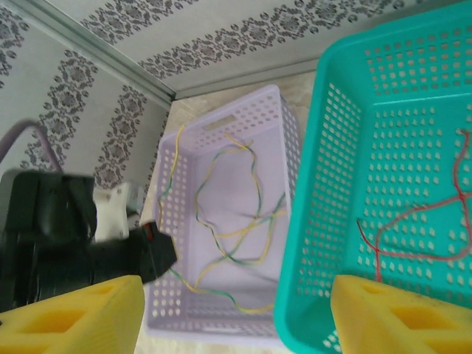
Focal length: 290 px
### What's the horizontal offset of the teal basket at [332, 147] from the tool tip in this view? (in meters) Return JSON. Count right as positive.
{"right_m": 0.116}

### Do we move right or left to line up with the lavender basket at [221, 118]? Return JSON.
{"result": "left"}

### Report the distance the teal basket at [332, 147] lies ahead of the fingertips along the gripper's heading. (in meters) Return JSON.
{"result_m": 0.262}

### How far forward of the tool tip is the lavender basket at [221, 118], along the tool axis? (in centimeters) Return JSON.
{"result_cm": 41.1}

